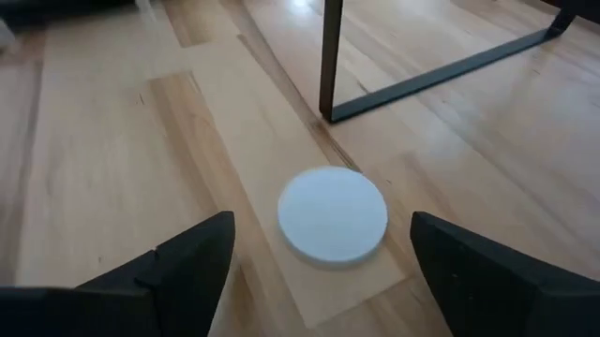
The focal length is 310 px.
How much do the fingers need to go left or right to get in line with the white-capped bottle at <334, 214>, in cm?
Right: 0.4 centimetres.
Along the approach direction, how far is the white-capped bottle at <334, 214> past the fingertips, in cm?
1.7 centimetres.
